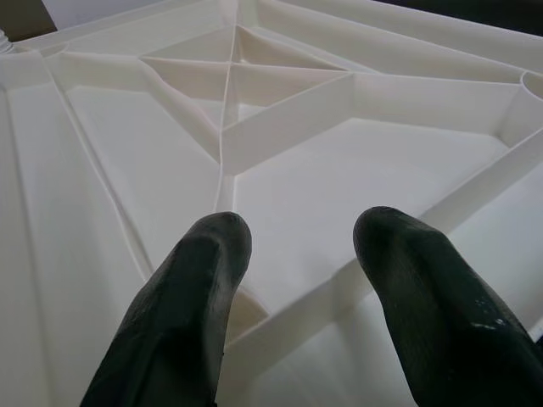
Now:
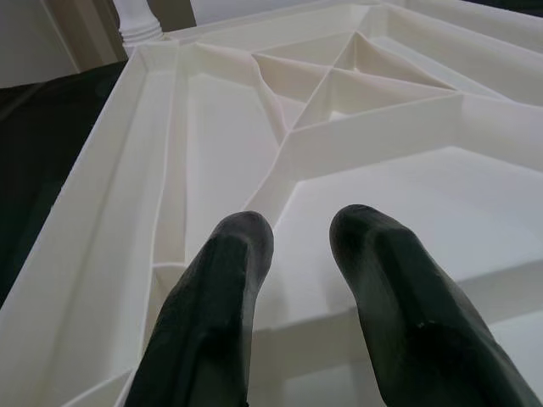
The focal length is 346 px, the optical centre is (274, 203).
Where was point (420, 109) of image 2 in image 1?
[325, 91]
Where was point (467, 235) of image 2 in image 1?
[393, 188]
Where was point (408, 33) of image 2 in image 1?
[280, 22]
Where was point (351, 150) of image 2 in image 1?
[276, 137]
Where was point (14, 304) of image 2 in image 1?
out of view
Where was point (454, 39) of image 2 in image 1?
[323, 25]
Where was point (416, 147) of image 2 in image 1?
[327, 125]
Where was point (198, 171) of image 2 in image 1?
[130, 188]
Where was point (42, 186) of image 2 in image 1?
out of view
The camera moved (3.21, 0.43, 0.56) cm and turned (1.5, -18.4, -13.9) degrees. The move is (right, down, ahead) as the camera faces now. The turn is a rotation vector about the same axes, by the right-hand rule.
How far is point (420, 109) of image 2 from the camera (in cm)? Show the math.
In image 1: (325, 91)
Lens distortion: small
With the camera's turn undone = (325, 91) rotated by (-1.5, 18.4, 13.9) degrees = (475, 120)
Parallax in x = 475 - 420 = 55 px
Pixels from centre = 475 - 274 = 201 px
Depth = (focal length * move right - pixels from centre * move ahead) / parallax = (346 * 3.21 - 201 * 0.56) / 55 = (1110.66 - 112.56) / 55 = 998.1 / 55 = 18.1 cm
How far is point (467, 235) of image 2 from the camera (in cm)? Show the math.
In image 1: (393, 188)
Lens distortion: small
With the camera's turn undone = (393, 188) rotated by (-1.5, 18.4, 13.9) degrees = (536, 245)
Parallax in x = 536 - 467 = 69 px
Pixels from centre = 536 - 274 = 262 px
Depth = (focal length * move right - pixels from centre * move ahead) / parallax = (346 * 3.21 - 262 * 0.56) / 69 = (1110.66 - 146.72) / 69 = 963.94 / 69 = 14.0 cm
